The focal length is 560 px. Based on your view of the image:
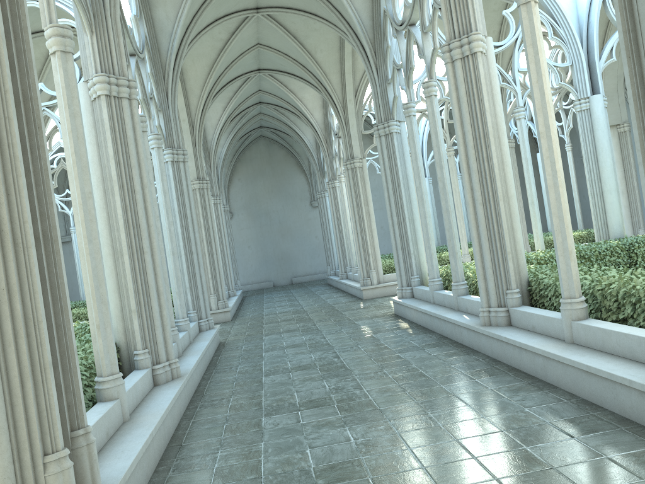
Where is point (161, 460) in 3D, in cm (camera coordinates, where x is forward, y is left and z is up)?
(503, 145, -196)

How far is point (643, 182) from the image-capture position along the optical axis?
3889mm

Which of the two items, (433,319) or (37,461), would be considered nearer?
(37,461)

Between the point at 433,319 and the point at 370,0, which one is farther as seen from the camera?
the point at 370,0

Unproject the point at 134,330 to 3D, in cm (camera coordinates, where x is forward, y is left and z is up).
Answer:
(653, 220, -103)

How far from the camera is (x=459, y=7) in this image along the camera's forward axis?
7.21m

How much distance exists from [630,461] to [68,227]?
28277 millimetres

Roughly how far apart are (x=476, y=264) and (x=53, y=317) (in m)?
5.34

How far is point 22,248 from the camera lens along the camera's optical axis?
119 inches

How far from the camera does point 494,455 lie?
13.3 feet

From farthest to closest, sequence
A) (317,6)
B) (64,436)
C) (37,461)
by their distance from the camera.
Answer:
(317,6) > (64,436) > (37,461)

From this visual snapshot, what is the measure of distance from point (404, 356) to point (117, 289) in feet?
12.8

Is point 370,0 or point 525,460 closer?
point 525,460

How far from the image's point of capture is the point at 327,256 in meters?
24.4

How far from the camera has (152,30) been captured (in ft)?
35.6

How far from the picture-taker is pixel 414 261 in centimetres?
1159

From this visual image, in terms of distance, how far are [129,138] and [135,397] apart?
3.05 m

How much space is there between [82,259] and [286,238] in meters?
23.7

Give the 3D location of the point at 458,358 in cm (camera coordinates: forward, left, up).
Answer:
(720, -175, -151)

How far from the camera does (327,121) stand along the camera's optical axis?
2047 cm

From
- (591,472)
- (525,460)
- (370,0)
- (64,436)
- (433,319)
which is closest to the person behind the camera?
(64,436)

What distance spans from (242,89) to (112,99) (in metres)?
13.0

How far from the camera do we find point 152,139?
31.9 ft
